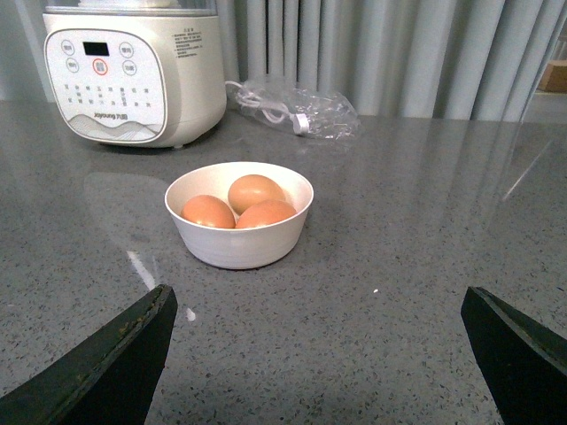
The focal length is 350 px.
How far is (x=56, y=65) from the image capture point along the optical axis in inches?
16.37

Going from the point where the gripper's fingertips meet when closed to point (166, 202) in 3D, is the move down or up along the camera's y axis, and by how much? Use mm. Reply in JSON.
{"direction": "up", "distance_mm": 33}

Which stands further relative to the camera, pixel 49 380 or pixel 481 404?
pixel 481 404

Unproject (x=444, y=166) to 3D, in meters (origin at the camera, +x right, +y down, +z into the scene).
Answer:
(0.215, -0.068, 0.472)

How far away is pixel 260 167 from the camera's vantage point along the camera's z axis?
0.33m

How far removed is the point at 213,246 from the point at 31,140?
17.54 inches

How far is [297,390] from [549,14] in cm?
70.7

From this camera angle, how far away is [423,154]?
1.663ft

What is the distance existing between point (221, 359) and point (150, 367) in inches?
5.04

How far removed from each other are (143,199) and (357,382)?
0.28 meters

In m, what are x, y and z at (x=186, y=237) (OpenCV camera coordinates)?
(-0.073, 0.016, 0.263)

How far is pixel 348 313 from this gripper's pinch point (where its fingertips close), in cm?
14.7

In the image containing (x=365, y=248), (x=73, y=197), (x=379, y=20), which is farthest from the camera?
(x=379, y=20)

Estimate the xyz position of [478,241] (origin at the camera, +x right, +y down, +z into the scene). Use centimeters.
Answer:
(17.5, 2.2, 31.5)

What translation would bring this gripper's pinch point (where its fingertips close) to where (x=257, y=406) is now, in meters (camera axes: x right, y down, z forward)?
(-0.022, 0.076, 0.081)

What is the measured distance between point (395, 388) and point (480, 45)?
0.64 m

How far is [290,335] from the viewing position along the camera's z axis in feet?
0.72

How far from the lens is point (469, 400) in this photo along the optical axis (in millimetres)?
185

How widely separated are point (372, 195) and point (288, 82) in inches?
13.08

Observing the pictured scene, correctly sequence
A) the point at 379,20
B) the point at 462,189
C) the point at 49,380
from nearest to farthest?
the point at 49,380, the point at 462,189, the point at 379,20

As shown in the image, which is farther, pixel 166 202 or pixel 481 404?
pixel 166 202

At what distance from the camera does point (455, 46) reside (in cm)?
63.8

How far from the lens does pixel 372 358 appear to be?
0.679 feet

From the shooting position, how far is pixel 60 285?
0.26 metres

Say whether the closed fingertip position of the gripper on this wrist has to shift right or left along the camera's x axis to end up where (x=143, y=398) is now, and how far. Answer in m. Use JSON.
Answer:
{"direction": "left", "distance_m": 0.042}

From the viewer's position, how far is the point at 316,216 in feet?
1.14

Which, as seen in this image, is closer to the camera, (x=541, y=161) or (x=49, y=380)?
(x=49, y=380)
